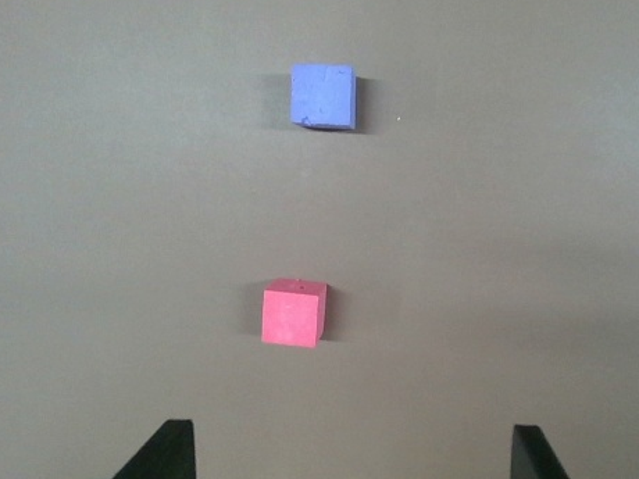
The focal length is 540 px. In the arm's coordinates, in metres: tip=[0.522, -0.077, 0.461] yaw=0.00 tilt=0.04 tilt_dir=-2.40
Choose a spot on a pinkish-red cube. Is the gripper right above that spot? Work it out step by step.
Pinkish-red cube: at (292, 300)
Spot straight below the gripper: (390, 260)
Gap right in the image ≈ -0.103 m
Gap up in the image ≈ -0.035 m
Image right, in the arm's axes = (cos(yaw), sin(yaw)) = (cos(0.00), sin(0.00)) = (1.000, 0.000)
Image up, in the arm's axes = (-sin(yaw), cos(yaw)) = (0.000, 1.000)
Move = gap right * image right + gap up * image up = -0.103 * (1.000, 0.000) + (-0.035) * (0.000, 1.000) = (-0.103, -0.035) m
New position = tip + move = (0.522, -0.077) + (-0.103, -0.035) = (0.419, -0.112) m
Distance to move = sqrt((-0.103)^2 + (-0.035)^2) = 0.109 m
Lined up (within 0.02 m)? 0.109 >= 0.02, so no
